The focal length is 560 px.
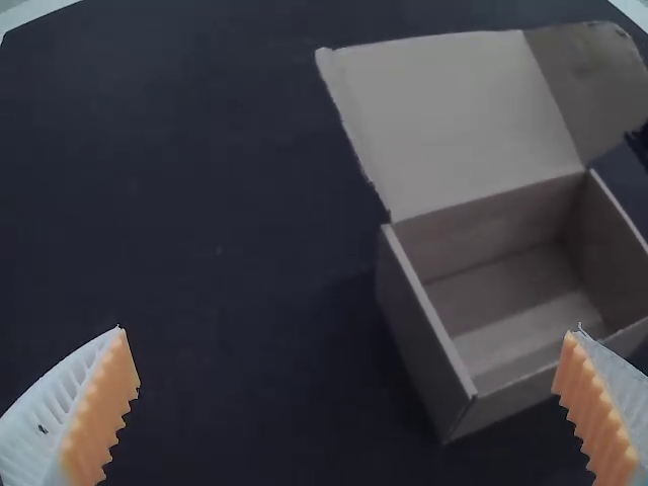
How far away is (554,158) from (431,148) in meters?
0.10

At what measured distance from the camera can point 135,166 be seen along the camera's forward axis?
502 millimetres

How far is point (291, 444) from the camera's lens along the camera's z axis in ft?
1.16

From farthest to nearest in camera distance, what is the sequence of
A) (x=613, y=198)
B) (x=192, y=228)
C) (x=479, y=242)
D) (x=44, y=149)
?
(x=44, y=149) > (x=192, y=228) > (x=479, y=242) > (x=613, y=198)

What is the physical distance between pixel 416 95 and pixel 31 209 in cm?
38.1

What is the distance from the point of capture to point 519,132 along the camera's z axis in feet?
1.26

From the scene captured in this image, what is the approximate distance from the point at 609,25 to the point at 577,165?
0.380 ft

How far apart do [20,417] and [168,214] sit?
1.278 feet

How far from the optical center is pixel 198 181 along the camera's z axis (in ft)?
1.61

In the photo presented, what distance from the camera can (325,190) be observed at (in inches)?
19.10

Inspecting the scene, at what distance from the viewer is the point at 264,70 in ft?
1.94

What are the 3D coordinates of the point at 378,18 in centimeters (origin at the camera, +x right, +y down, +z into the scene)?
(3.7, -30.3, 66.6)

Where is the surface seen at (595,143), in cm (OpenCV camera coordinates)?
(18.5, -8.2, 37.5)

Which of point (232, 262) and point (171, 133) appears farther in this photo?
point (171, 133)

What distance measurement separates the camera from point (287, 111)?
54.7cm

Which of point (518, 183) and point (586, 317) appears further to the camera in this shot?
point (586, 317)

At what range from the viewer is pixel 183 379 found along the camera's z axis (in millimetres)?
379

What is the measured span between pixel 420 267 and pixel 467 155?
0.294ft

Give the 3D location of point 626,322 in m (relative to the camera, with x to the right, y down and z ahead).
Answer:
(0.214, 0.053, 0.379)

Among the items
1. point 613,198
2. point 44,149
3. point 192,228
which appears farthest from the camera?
point 44,149

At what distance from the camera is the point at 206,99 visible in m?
0.56

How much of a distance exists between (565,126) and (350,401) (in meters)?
0.26

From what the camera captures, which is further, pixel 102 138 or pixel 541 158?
pixel 102 138
